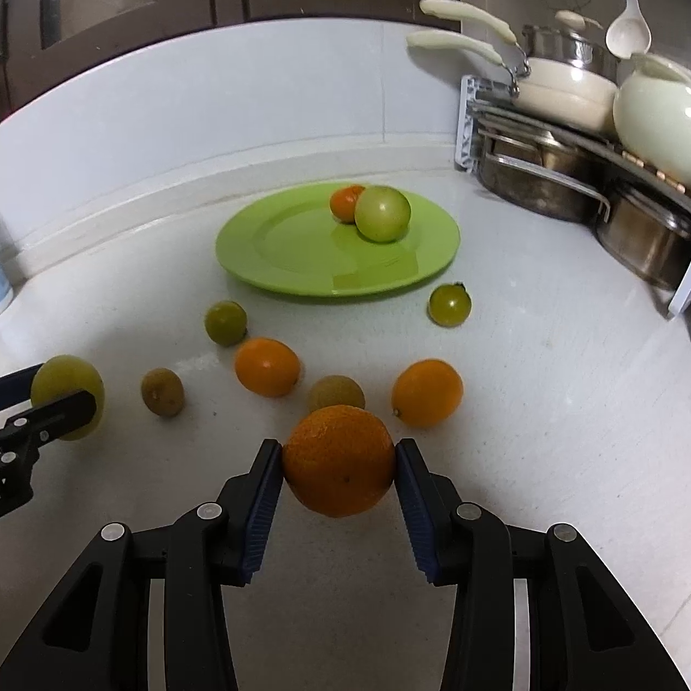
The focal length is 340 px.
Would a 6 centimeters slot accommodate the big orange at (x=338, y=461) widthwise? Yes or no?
yes
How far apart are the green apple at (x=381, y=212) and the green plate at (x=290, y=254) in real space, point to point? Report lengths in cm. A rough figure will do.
9 centimeters
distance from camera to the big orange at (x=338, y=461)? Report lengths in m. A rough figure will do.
0.10 meters
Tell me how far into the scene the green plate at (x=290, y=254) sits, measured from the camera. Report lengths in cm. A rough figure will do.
28 centimeters
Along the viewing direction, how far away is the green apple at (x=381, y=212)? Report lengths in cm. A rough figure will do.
26 centimeters
